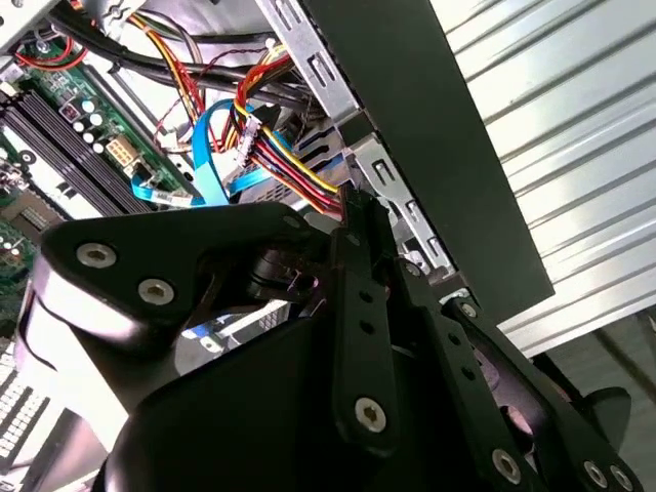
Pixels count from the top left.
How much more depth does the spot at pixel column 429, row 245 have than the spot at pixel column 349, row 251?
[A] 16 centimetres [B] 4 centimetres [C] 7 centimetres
[C] 7 centimetres
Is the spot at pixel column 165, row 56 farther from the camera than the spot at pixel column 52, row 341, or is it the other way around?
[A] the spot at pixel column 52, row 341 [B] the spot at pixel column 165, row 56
[B] the spot at pixel column 165, row 56
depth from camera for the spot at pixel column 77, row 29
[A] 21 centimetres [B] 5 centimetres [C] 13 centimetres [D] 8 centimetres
[A] 21 centimetres
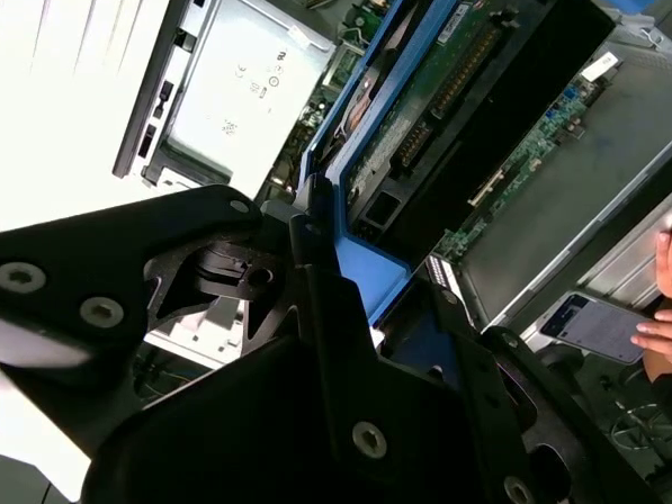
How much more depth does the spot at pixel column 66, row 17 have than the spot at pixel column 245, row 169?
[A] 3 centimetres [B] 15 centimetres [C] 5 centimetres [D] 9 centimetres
[D] 9 centimetres
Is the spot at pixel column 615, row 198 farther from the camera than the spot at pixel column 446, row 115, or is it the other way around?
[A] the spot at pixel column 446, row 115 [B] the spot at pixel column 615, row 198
[B] the spot at pixel column 615, row 198
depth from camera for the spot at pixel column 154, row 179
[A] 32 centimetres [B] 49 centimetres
[A] 32 centimetres
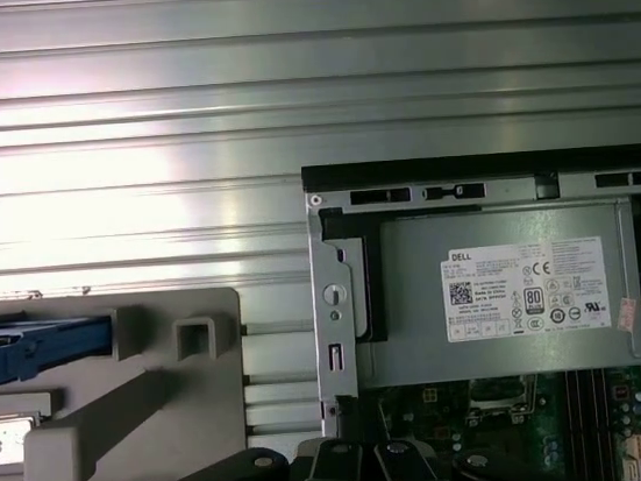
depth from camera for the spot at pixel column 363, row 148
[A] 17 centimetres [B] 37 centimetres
[B] 37 centimetres
